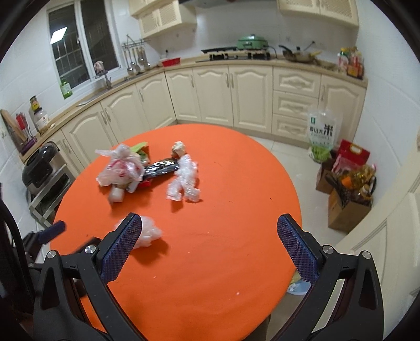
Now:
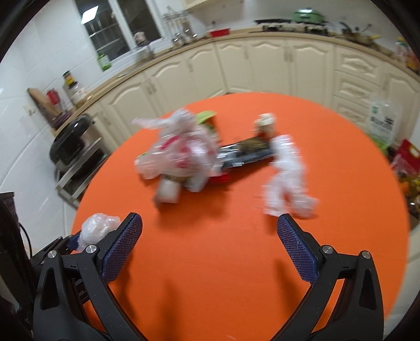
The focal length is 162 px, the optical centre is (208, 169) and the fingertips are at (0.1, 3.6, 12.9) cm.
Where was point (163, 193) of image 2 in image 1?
[114, 196]
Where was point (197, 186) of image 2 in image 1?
[132, 189]
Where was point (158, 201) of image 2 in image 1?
[111, 201]
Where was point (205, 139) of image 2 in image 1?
[135, 161]
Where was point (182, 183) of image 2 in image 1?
[125, 189]
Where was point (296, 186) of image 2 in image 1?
[187, 183]
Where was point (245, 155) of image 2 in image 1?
[161, 169]
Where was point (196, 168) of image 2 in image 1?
[130, 177]
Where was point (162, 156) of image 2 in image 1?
[111, 171]
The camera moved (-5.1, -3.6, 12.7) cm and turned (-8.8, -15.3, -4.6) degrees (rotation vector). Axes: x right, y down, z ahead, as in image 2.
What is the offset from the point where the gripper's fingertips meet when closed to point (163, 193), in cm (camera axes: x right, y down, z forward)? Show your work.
Same point in image 1: (114, 196)
Lens distortion: too large to triangulate
Estimated depth ≈ 18.6 cm
Right of the camera ≈ -5.3 cm
Down from the camera ≈ 2.9 cm
From the fingertips = (right, down, depth) − fingertips = (-5.3, 2.9, 18.6) − (0.1, 3.6, 12.9) = (-5.4, -0.7, 5.7) cm
Would closing now pinch that exact spot? no
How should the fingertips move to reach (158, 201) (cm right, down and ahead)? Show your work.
Same point in image 1: (111, 201)
Lens distortion: too large to triangulate
Estimated depth ≈ 19.2 cm
Right of the camera ≈ -6.1 cm
Down from the camera ≈ 4.0 cm
From the fingertips = (right, down, depth) − fingertips = (-6.1, 4.0, 19.2) − (0.1, 3.6, 12.9) = (-6.2, 0.4, 6.3) cm
Would closing now pinch that exact spot? no
